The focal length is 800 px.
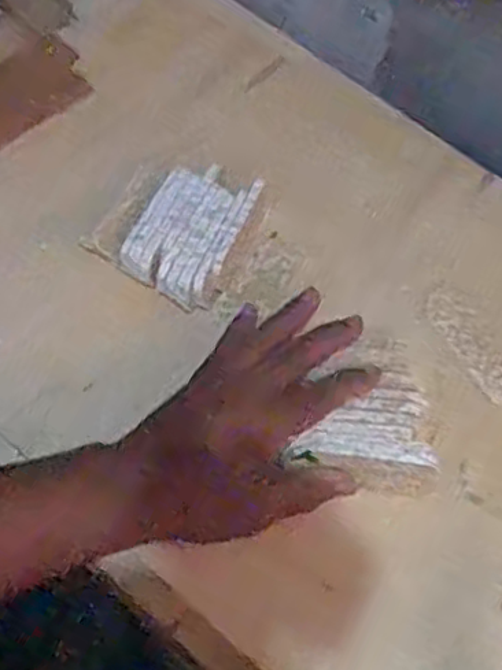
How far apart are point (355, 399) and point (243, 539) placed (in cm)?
10.8

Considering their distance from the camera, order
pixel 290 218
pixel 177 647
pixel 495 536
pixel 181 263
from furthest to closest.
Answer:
pixel 290 218
pixel 181 263
pixel 495 536
pixel 177 647

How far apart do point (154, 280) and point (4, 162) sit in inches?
7.55

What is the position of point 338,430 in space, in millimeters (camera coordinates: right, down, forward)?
(52, 58, 484)

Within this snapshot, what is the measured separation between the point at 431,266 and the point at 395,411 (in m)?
0.137

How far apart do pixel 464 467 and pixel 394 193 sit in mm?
221

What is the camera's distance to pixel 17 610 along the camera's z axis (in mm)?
409

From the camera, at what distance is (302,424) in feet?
1.612

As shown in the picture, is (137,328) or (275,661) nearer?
(275,661)

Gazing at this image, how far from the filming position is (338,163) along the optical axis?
635 millimetres

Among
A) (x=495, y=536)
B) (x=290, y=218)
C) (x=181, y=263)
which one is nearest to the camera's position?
(x=495, y=536)

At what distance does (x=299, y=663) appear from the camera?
17.79 inches

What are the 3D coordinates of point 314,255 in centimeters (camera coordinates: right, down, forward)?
(4.7, -5.9, 59.2)

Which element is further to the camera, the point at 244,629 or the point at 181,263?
the point at 181,263

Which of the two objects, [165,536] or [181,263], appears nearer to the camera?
[165,536]

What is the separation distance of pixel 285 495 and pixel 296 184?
257 millimetres

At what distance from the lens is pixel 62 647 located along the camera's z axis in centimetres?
41.4

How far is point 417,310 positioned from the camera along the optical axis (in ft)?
1.845

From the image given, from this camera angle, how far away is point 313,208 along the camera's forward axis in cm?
61.4

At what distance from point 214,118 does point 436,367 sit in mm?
267

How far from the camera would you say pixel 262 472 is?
0.481 m

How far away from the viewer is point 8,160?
2.098ft

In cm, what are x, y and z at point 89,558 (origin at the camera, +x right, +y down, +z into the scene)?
(-9.0, 12.5, 44.3)
